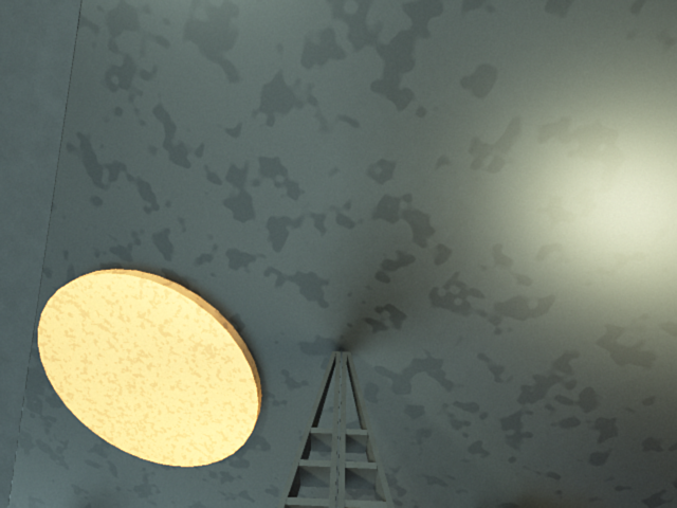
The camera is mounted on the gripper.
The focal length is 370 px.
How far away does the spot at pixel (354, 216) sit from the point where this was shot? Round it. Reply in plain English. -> In camera coordinates, the spot at pixel (354, 216) has a depth of 5 inches.
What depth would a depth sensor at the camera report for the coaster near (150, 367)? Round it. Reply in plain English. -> The coaster near (150, 367) lies at roughly 6 inches from the camera.
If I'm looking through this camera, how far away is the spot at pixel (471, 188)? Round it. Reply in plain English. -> Seen from the camera, the spot at pixel (471, 188) lies at a depth of 4 inches.
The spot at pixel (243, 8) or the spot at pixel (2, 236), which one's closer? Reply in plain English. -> Measured from the camera, the closer of the spot at pixel (2, 236) and the spot at pixel (243, 8) is the spot at pixel (243, 8).
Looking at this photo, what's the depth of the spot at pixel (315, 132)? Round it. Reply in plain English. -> Seen from the camera, the spot at pixel (315, 132) lies at a depth of 4 inches.
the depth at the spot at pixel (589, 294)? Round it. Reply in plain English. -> From where the picture was taken, the spot at pixel (589, 294) is about 4 inches away.
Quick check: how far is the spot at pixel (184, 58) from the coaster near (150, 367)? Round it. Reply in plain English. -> The direct distance between the spot at pixel (184, 58) and the coaster near (150, 367) works out to 5 inches.
